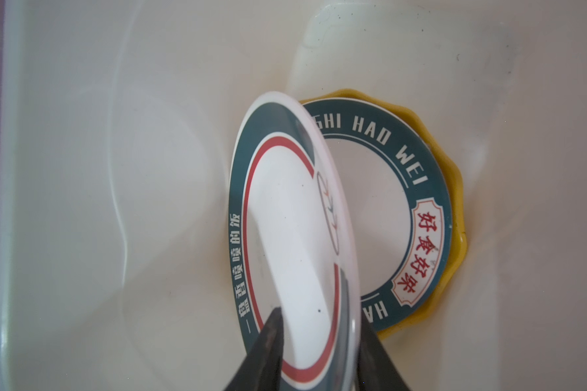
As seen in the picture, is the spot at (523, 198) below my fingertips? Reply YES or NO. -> NO.
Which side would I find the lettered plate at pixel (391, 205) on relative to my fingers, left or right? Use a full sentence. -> Relative to the end effector, the lettered plate at pixel (391, 205) falls on the right.
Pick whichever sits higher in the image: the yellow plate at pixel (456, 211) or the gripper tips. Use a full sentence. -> The yellow plate at pixel (456, 211) is higher in the image.
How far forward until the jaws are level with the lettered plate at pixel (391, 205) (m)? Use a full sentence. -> The forward offset of the lettered plate at pixel (391, 205) from the gripper's fingertips along the tool axis is 0.086 metres.
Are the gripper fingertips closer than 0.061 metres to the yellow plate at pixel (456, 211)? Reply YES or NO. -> NO.
